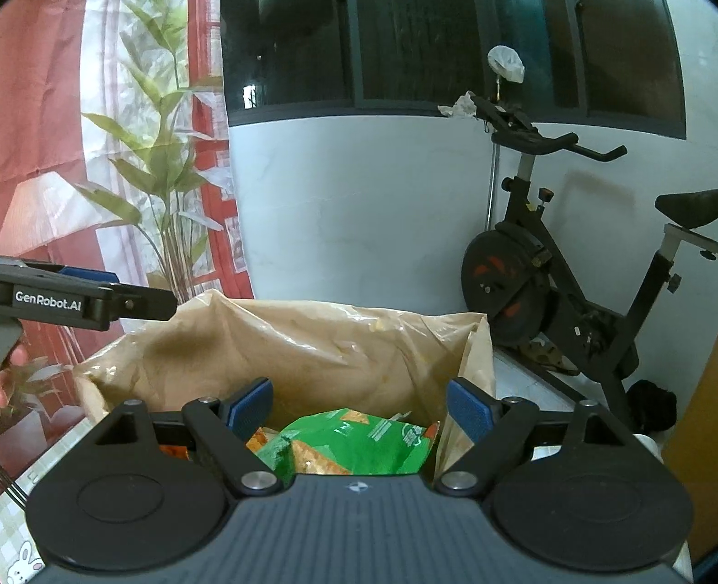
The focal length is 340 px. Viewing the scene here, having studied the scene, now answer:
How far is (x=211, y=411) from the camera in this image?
3.24 inches

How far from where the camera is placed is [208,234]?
2.433ft

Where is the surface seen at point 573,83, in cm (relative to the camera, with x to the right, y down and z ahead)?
(91.8, -90.0, 104.3)

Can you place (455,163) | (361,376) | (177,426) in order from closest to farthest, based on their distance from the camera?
(177,426) < (361,376) < (455,163)

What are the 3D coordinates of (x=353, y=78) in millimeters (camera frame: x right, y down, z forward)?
(-21, -856, 1176)

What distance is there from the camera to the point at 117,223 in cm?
52.5

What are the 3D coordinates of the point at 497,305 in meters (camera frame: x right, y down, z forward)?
(0.547, 0.053, 1.271)

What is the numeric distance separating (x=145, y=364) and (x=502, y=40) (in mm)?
1920

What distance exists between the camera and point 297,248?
1205 millimetres

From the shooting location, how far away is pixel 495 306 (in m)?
1.29

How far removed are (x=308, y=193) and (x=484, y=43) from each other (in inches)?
47.90

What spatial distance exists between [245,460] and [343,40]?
5.020 feet

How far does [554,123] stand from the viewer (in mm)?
1099

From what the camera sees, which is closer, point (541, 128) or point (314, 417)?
point (314, 417)

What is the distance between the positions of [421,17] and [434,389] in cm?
168.5

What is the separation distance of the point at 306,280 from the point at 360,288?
0.749 feet

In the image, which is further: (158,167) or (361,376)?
(158,167)

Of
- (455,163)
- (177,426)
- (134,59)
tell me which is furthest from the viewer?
(455,163)

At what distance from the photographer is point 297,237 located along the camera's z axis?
1.19 m

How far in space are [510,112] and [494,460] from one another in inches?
50.99

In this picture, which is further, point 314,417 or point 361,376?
point 361,376

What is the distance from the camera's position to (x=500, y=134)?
910 mm

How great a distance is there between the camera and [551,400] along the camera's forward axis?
1089 mm
